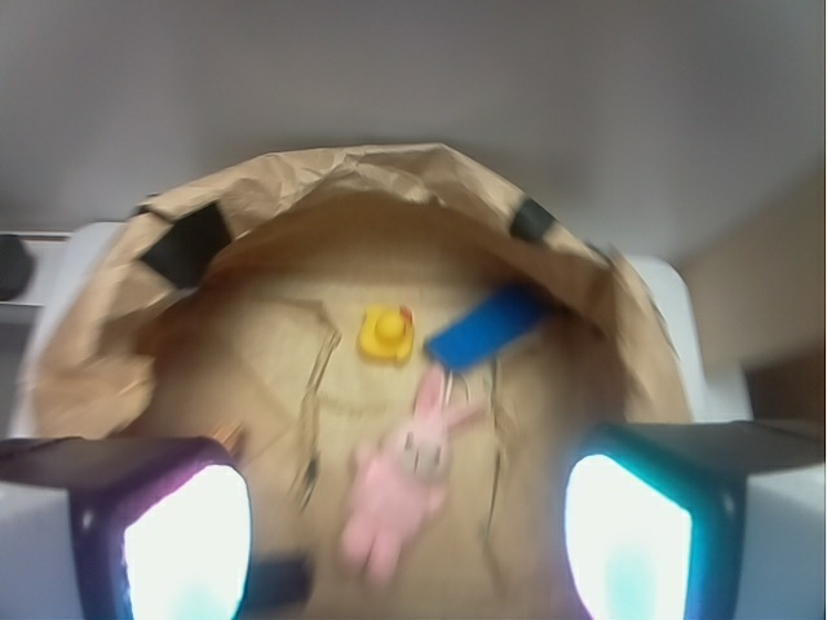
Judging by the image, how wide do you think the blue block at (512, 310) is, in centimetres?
Somewhere near 2.7 centimetres.
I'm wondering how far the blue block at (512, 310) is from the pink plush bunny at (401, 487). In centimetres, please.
approx 11.6 centimetres
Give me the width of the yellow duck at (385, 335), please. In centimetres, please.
About 3.0 centimetres.
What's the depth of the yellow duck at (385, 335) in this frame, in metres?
It's 0.236 metres away.
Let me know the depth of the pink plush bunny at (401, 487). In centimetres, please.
Maybe 21.0 centimetres.
